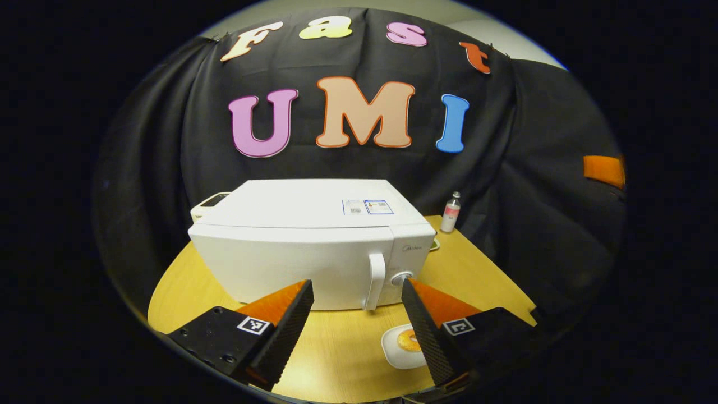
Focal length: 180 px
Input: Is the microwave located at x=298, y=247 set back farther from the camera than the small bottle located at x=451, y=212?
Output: No
